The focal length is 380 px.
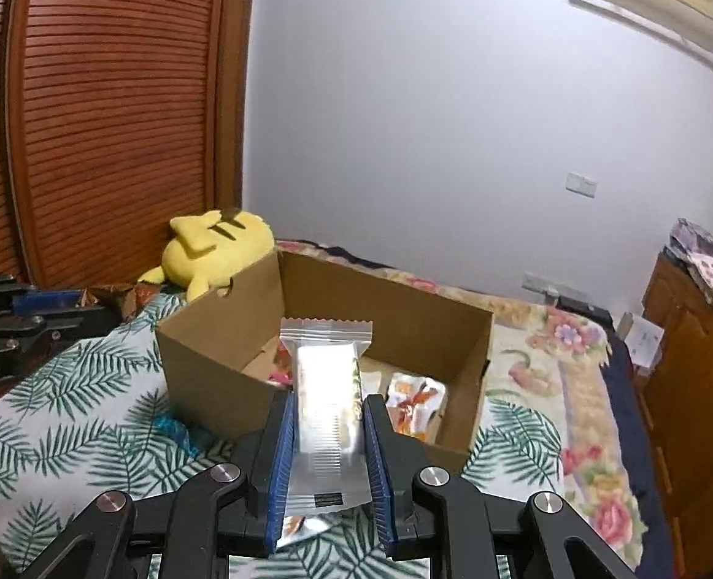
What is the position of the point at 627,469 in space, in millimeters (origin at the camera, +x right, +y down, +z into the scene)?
(661, 416, 656)

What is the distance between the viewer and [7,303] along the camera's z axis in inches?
6.10

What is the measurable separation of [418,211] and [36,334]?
203.8 centimetres

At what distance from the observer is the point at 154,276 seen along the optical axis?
3.328ft

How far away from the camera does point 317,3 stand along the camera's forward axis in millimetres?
1679

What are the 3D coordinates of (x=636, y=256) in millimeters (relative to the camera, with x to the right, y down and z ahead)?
(1583, -203, 1696)

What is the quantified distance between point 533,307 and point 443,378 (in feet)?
3.00

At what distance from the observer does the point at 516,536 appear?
0.206 feet

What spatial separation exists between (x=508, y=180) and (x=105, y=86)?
1.81 m

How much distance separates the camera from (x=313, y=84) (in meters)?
1.91

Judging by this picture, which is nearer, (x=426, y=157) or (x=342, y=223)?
(x=426, y=157)

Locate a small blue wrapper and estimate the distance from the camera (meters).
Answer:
(177, 430), 0.350 meters

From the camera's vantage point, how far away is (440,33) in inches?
62.37

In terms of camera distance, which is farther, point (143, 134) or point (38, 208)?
point (143, 134)

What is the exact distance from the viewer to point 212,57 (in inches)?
39.63

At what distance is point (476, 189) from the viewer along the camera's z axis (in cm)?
189.6

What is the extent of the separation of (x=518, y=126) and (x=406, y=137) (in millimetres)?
601

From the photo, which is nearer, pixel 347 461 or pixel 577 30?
pixel 347 461
